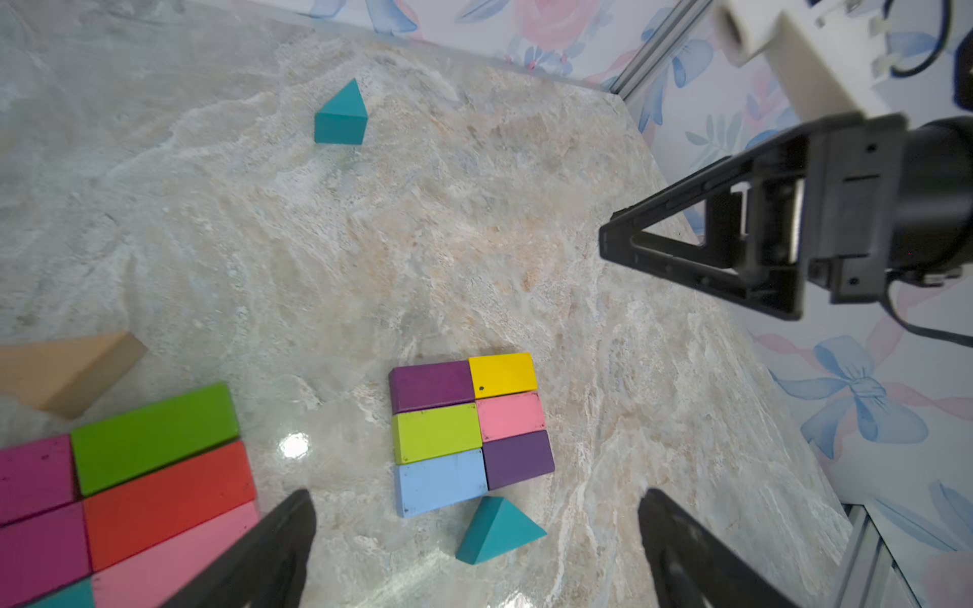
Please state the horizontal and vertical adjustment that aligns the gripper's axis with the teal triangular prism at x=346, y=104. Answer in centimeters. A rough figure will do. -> It's 11 cm to the left and 10 cm up in the gripper's frame.
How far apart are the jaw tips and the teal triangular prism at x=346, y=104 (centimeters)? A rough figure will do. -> About 30 cm straight-line.
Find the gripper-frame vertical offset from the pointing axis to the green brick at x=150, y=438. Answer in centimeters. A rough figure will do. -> The up/down offset of the green brick at x=150, y=438 from the tool axis, in the gripper's frame, is 4 cm down.
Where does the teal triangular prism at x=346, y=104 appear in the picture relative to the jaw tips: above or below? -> The teal triangular prism at x=346, y=104 appears above the jaw tips in the picture.
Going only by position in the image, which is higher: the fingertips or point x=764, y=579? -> The fingertips are higher in the image.
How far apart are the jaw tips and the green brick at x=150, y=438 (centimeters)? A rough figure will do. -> About 18 cm straight-line.
